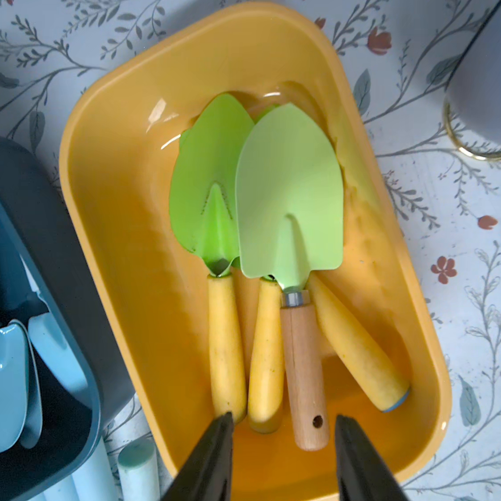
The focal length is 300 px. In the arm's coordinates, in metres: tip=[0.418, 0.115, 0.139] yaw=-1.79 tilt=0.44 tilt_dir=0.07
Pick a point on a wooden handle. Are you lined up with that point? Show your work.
Wooden handle: at (304, 369)
Going straight down, the gripper lands at: (307, 347)
Error right in the picture ≈ -0.002 m
Error up in the picture ≈ -0.012 m
Picture right, in the arm's axes = (cos(yaw), sin(yaw)) = (cos(-1.79), sin(-1.79)) = (-0.217, -0.976)
Picture up, in the arm's axes = (-sin(yaw), cos(yaw)) = (0.976, -0.217)
Move = error right * picture right + error up * picture up = -0.002 * (-0.217, -0.976) + (-0.012) * (0.976, -0.217) = (-0.011, 0.005) m
New position = tip + move = (0.418, 0.115) + (-0.011, 0.005) = (0.407, 0.120) m
Distance to move = sqrt((-0.011)^2 + 0.005^2) = 0.012 m
Lined up (within 0.02 m)? 0.012 < 0.02, so yes
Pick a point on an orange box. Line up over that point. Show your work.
Orange box: at (256, 52)
Going straight down, the gripper lands at: (307, 347)
Error right in the picture ≈ -0.031 m
Error up in the picture ≈ 0.160 m
Picture right, in the arm's axes = (cos(yaw), sin(yaw)) = (cos(-1.79), sin(-1.79)) = (-0.217, -0.976)
Picture up, in the arm's axes = (-sin(yaw), cos(yaw)) = (0.976, -0.217)
Move = error right * picture right + error up * picture up = -0.031 * (-0.217, -0.976) + 0.160 * (0.976, -0.217) = (0.163, -0.004) m
New position = tip + move = (0.418, 0.115) + (0.163, -0.004) = (0.581, 0.111) m
Distance to move = sqrt(0.163^2 + (-0.004)^2) = 0.163 m
Lined up before the move (within 0.02 m)? 0.163 >= 0.02, so no
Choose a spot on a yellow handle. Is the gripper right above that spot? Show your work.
Yellow handle: at (226, 348)
Going straight down, the gripper lands at: (307, 347)
Error right in the picture ≈ -0.055 m
Error up in the picture ≈ -0.007 m
Picture right, in the arm's axes = (cos(yaw), sin(yaw)) = (cos(-1.79), sin(-1.79)) = (-0.217, -0.976)
Picture up, in the arm's axes = (-sin(yaw), cos(yaw)) = (0.976, -0.217)
Move = error right * picture right + error up * picture up = -0.055 * (-0.217, -0.976) + (-0.007) * (0.976, -0.217) = (0.005, 0.055) m
New position = tip + move = (0.418, 0.115) + (0.005, 0.055) = (0.423, 0.170) m
Distance to move = sqrt(0.005^2 + 0.055^2) = 0.055 m
Lined up (within 0.02 m)? 0.055 >= 0.02, so no
